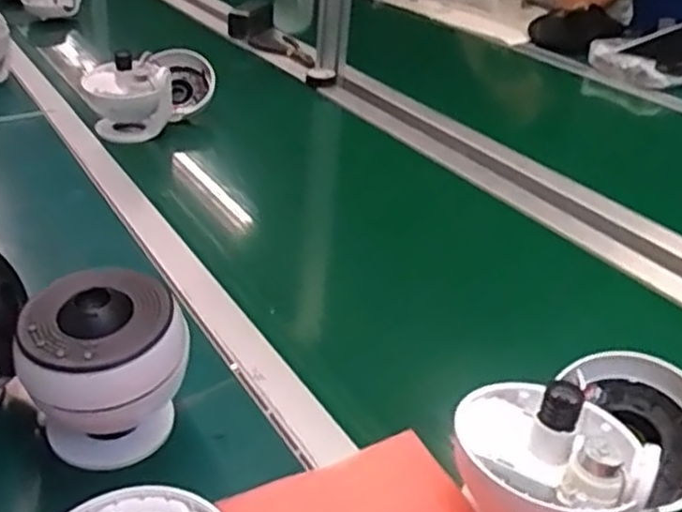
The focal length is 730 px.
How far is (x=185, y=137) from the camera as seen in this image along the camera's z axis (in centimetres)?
109.2

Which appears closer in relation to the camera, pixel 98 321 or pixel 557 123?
pixel 98 321

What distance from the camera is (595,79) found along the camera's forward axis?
1431 mm

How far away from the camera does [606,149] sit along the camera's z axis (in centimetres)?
202.5

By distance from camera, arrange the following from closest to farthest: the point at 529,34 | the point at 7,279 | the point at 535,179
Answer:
the point at 7,279 → the point at 535,179 → the point at 529,34

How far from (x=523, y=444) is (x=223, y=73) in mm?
1105

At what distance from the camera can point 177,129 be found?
106.8cm

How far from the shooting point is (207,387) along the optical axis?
23.61 inches

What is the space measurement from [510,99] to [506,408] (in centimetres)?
170.6

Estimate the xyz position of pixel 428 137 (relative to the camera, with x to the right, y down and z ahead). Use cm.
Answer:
(13.5, -18.4, 113.5)

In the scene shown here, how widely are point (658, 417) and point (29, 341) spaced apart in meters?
0.455

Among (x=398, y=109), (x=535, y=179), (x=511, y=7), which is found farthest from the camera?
(x=511, y=7)

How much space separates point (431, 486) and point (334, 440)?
8.8cm

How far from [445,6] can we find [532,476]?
1.552 meters

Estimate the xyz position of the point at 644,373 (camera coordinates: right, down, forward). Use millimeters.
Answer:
(232, 90, 579)

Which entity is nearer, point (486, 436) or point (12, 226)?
point (486, 436)

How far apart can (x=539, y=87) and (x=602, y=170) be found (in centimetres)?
31.1

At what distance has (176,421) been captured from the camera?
55.9 centimetres

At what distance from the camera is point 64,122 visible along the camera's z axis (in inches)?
40.95

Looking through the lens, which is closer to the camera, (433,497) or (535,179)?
(433,497)

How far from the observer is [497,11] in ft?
5.668

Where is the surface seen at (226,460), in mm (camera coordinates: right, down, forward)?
(-86, 152, 543)

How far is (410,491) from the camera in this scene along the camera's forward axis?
501 mm
